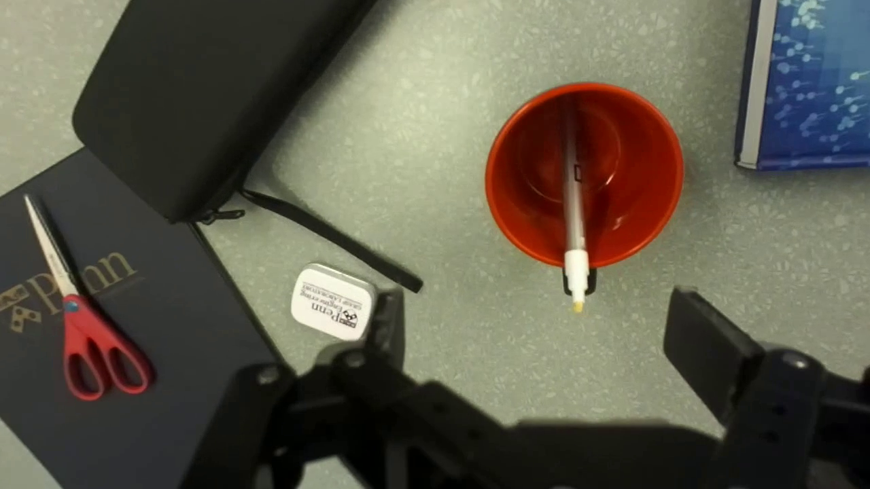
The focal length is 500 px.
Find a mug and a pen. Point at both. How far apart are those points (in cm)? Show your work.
Mug: at (639, 164), depth ≈ 26.9 cm
Pen: at (574, 210), depth ≈ 24.8 cm
Gap across the image ≈ 4.8 cm
Depth gap = 26.9 - 24.8 = 2.1 cm
Total distance = sqrt(gap across the image^2 + depth gap^2) = sqrt(4.8^2 + 2.1^2) = 5.2 cm
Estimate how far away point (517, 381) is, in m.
0.372
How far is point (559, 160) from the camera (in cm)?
30.1
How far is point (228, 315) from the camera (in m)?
0.392
